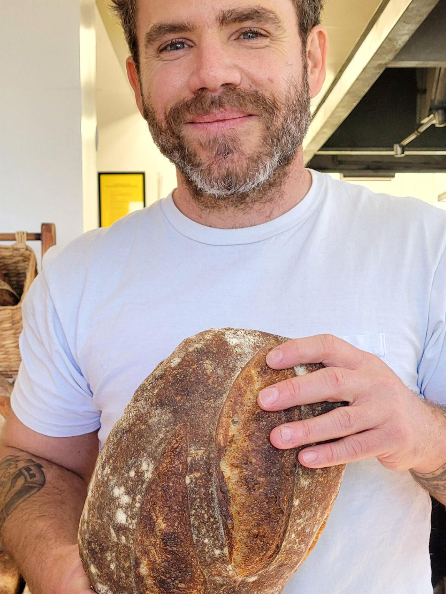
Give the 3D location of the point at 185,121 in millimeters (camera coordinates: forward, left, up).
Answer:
(1042, 49, 224)

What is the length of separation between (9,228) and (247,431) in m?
1.71

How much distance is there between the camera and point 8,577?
189 centimetres

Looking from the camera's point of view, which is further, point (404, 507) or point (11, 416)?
point (11, 416)

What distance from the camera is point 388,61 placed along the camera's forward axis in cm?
300

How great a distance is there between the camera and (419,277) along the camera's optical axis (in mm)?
996

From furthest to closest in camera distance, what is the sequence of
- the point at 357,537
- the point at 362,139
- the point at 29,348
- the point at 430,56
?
1. the point at 362,139
2. the point at 430,56
3. the point at 29,348
4. the point at 357,537

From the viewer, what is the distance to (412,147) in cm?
504

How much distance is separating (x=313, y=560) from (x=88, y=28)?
78.0 inches

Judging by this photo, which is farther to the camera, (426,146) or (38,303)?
(426,146)

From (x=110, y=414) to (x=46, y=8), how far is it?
163 centimetres

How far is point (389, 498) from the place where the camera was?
96 cm

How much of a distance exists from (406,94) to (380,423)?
4.26m

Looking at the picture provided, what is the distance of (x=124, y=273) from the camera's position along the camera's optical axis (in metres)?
1.06

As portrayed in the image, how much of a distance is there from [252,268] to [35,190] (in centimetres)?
144

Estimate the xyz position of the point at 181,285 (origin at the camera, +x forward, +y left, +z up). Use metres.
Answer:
(1.02, 0.05, 0.01)

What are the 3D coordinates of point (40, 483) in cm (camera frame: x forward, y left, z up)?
(109, 26, -26)

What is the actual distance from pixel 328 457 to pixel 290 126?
0.49 m

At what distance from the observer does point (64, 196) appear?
90.9 inches

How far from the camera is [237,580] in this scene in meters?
0.77

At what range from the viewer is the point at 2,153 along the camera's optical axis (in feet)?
7.54

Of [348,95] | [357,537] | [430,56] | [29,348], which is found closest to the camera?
[357,537]

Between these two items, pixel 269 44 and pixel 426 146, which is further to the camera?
pixel 426 146
